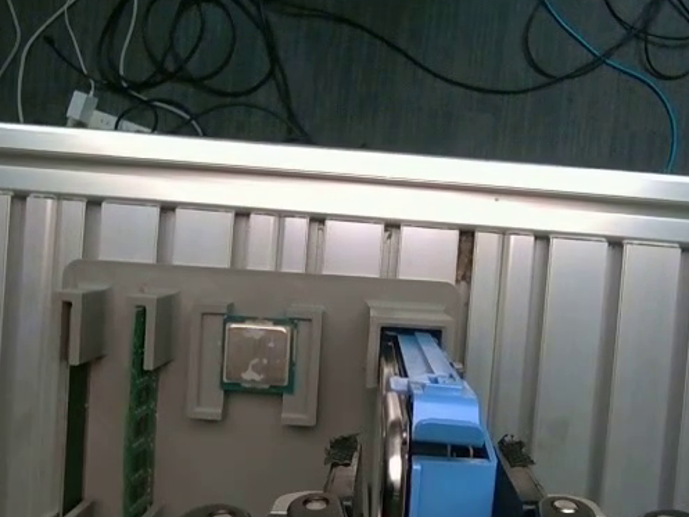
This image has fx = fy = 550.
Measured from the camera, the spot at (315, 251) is 292 millimeters away.
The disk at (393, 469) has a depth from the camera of 134 millimeters.
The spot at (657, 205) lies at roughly 281 millimeters from the camera.
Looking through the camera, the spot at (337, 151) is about 289 millimeters away.
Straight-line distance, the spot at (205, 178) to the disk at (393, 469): 205 millimeters.
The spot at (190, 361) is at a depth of 278 millimeters.
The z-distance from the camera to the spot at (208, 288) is 284 millimeters.
